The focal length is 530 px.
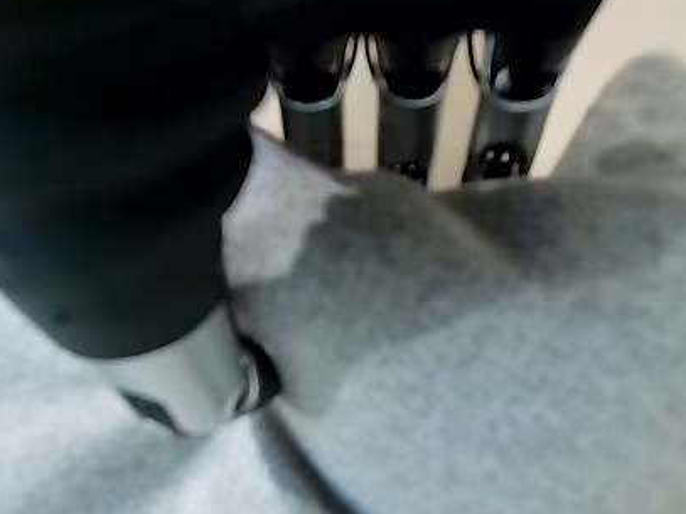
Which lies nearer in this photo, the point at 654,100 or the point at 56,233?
the point at 56,233

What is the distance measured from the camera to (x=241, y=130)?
72 millimetres

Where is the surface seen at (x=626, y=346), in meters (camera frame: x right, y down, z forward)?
(0.057, 0.018, 0.107)

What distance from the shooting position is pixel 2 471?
146 mm

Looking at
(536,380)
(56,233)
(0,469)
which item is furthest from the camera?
(0,469)

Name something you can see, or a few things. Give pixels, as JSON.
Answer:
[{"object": "cushion", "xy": [558, 378]}]

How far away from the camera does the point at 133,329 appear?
8.0 cm

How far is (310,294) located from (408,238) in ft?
0.077

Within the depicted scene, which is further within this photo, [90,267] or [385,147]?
[385,147]

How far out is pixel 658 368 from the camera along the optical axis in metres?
0.106

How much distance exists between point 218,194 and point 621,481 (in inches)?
3.88

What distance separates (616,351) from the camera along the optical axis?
0.107 metres

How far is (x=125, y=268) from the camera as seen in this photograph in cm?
7.1

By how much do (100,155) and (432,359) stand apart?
74 millimetres

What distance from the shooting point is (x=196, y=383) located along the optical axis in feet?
0.304

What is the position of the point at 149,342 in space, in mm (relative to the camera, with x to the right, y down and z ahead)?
(-30, 13, 83)

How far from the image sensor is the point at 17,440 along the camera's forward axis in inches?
5.91

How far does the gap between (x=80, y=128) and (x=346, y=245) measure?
6.4 centimetres
